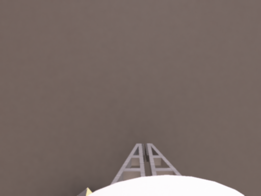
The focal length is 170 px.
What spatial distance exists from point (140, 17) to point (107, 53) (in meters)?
0.038

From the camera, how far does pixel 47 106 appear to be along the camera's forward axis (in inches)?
5.09

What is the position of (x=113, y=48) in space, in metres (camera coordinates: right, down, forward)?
(-0.013, -0.038, 0.131)

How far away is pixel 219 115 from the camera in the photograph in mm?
148

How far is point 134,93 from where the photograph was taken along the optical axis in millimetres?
137

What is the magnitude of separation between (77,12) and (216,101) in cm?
13.3

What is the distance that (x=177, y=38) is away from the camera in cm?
13.7

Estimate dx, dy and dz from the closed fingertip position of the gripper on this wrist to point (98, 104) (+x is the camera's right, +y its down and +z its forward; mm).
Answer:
(-36, -34, 0)

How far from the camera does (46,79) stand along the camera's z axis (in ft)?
0.418

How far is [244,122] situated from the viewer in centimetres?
15.1

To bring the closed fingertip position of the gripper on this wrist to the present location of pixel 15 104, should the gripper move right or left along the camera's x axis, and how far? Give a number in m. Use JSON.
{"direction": "left", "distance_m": 0.097}

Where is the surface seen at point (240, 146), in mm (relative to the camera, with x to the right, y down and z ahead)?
(100, 43, 153)

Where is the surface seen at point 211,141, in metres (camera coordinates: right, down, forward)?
(0.071, 0.038, 0.149)

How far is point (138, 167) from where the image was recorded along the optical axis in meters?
0.142

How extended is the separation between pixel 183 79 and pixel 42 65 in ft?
0.364

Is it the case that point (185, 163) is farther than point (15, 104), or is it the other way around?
point (185, 163)

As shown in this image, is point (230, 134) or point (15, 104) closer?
point (15, 104)

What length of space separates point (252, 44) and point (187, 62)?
6.0 cm

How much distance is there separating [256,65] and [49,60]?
171mm

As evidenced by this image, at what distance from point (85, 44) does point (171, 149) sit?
11.0cm

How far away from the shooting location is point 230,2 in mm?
140

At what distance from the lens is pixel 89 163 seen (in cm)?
13.7

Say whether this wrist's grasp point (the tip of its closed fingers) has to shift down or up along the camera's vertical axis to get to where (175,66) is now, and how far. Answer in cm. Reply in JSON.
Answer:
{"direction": "up", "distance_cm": 6.4}

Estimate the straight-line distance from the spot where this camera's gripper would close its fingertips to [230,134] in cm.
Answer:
8.0
